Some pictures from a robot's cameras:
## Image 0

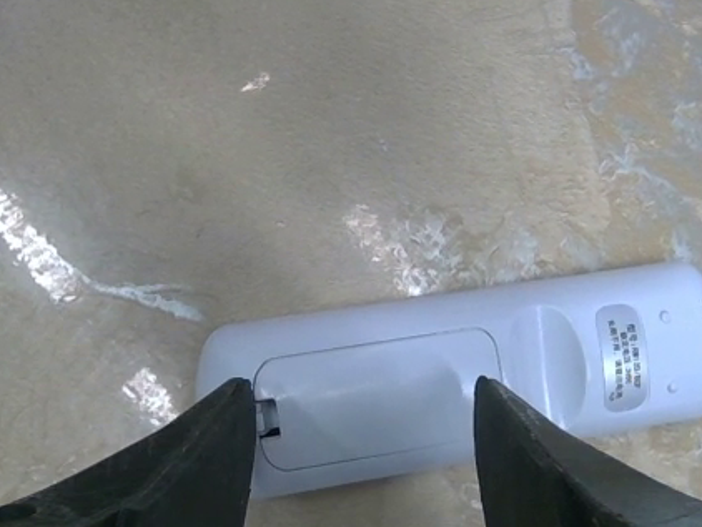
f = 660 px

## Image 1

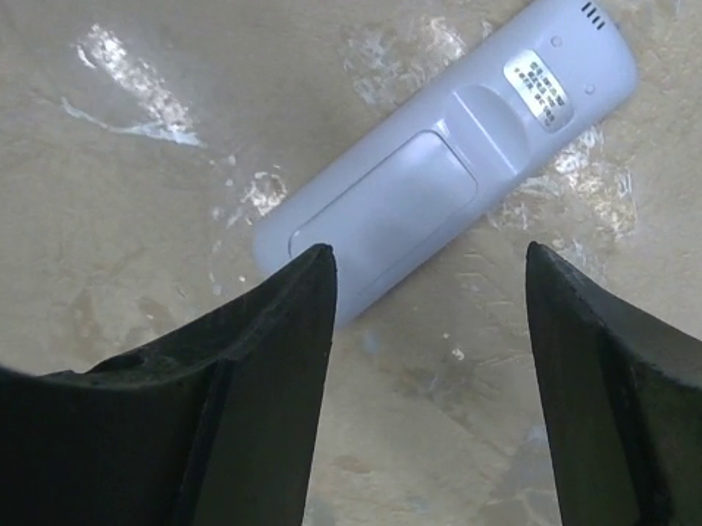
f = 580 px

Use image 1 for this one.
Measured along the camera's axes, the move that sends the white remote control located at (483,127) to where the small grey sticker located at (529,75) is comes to 0.6 inches to the right, 0.6 inches up and 0.1 inches back.
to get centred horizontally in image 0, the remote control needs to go left.
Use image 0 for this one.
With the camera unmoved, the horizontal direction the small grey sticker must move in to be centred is left.
